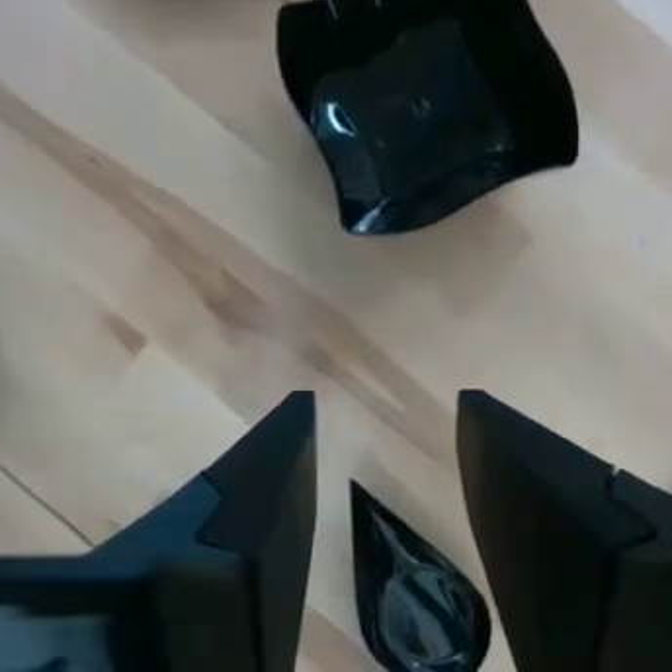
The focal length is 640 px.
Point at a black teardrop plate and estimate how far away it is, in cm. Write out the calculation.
Pixel: (424, 614)
Edge pixels: (356, 579), (461, 575)
Span in the image = sqrt((461 - 356)^2 + (579 - 575)^2) = 105 px
Physical span ≈ 4.1 cm
Depth = focal length * physical span / span in the image = 640 * 4.1 / 105 = 25.0 cm
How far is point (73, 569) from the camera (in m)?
0.034
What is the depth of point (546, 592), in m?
0.073
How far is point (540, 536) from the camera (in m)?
0.074
